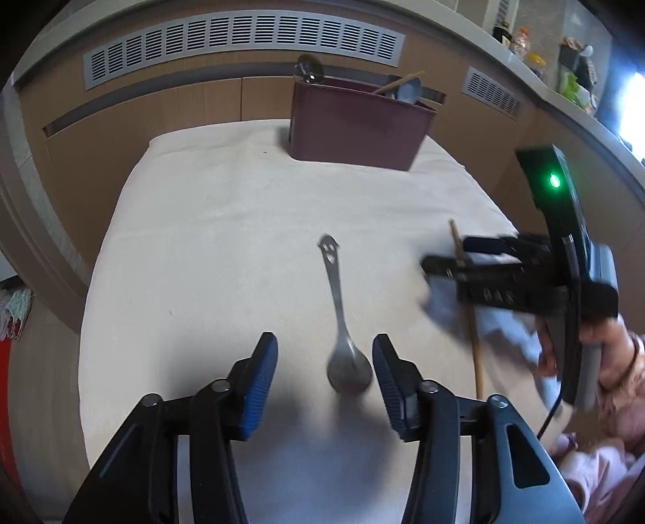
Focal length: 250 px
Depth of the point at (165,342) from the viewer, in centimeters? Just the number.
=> 13.7
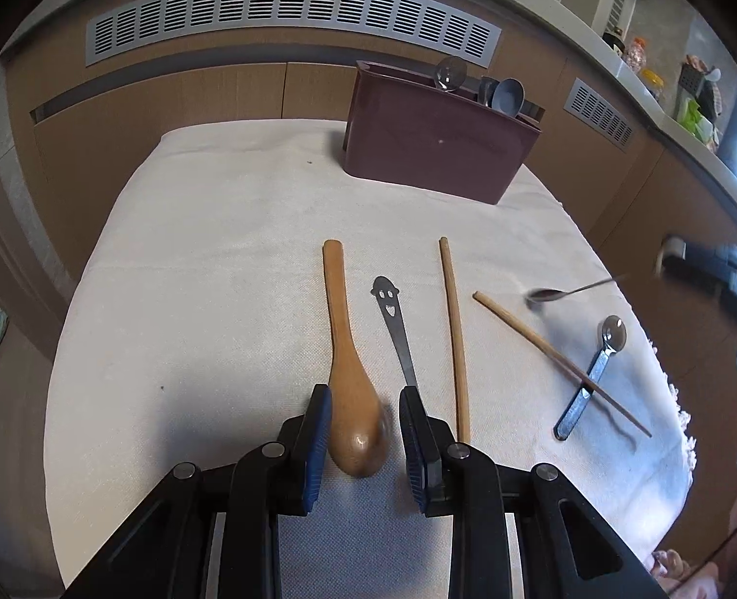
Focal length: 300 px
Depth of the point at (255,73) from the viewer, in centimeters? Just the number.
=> 29.0
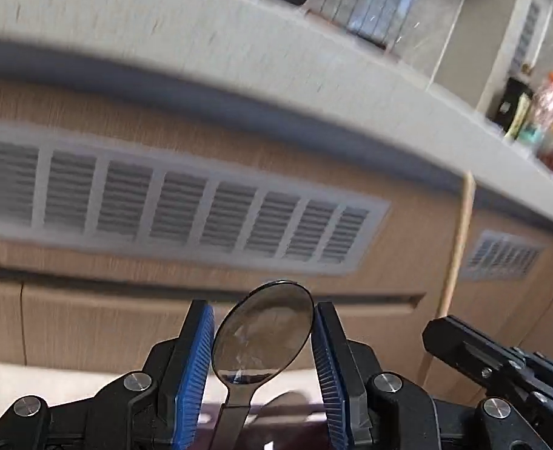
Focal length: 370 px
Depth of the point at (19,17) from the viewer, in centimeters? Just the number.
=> 12.6
